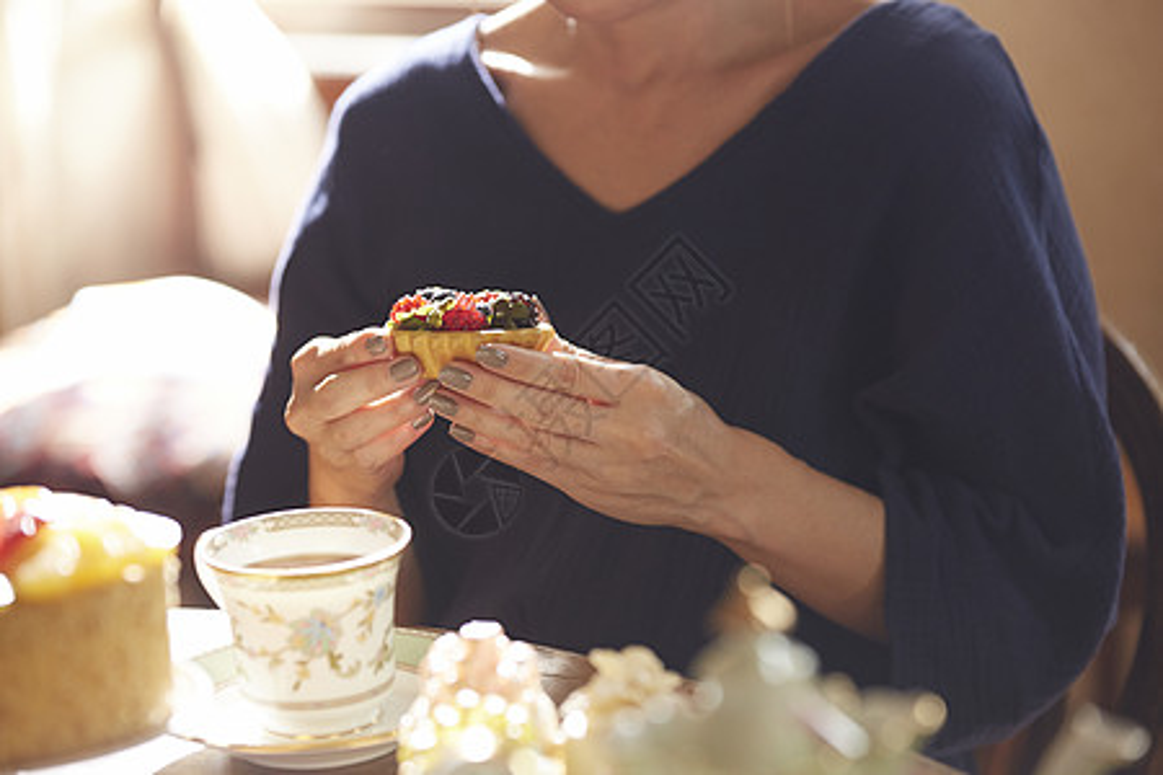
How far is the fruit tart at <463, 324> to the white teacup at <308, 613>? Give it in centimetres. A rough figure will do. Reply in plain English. Straight-line distance, the fruit tart at <463, 324> to the white teacup at <308, 613>: 24 centimetres.
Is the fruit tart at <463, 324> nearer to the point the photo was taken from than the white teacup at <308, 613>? no
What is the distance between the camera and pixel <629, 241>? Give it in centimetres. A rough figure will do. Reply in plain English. In this image, the depth of pixel <629, 241> is roughly 109 centimetres.
